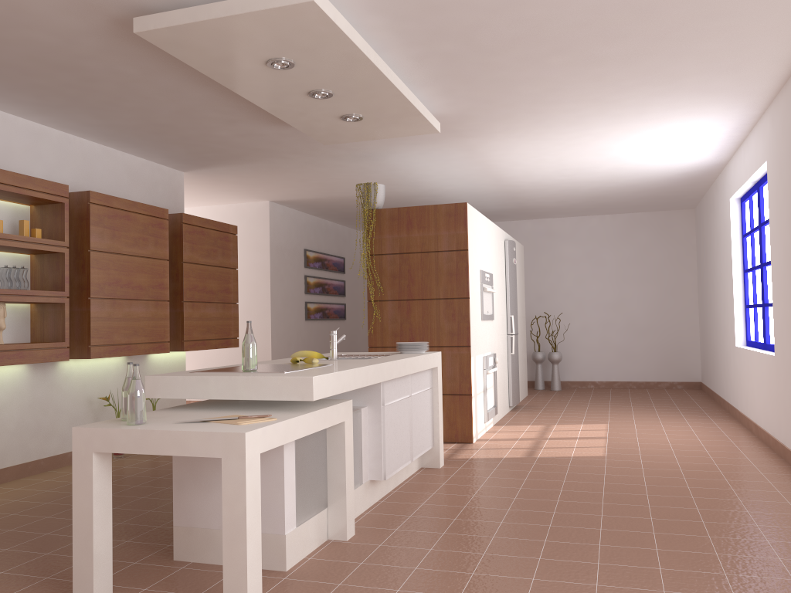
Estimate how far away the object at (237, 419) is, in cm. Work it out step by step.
Edge pixels: (199, 420), (276, 419)
True size ≈ 29.6 cm
Apparent size = √((276 - 199)² + (420 - 419)²) = 77 px
Focal length ≈ 690 px
Depth = focal length · true size / apparent size = 690 · 29.6 / 77 = 265.2 cm
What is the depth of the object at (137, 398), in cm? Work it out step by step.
Edge pixels: (136, 363), (136, 424)
True size ≈ 23.5 cm
Apparent size = 424 - 363 = 61 px
Depth = focal length · true size / apparent size = 690 · 23.5 / 61 = 265.8 cm
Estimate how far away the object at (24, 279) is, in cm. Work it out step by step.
Edge pixels: (23, 266), (24, 289)
True size ≈ 15.4 cm
Apparent size = √((24 - 23)² + (289 - 266)²) = 23 px
Depth = focal length · true size / apparent size = 690 · 15.4 / 23 = 462.0 cm
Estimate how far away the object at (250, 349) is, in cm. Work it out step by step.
Edge pixels: (249, 320), (249, 371)
True size ≈ 23.5 cm
Apparent size = 371 - 320 = 51 px
Depth = focal length · true size / apparent size = 690 · 23.5 / 51 = 317.9 cm
